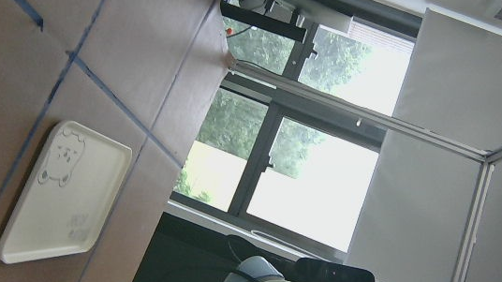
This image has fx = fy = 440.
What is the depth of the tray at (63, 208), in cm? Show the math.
True span ≈ 22.7 cm
Opposite edges: (39, 258), (97, 133)
Apparent span = √((97 - 39)² + (258 - 133)²) = 138 px
Depth = focal length · true span / apparent span = 440 · 22.7 / 138 = 72.4 cm
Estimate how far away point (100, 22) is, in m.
0.659
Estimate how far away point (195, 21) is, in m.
1.042
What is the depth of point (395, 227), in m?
2.573
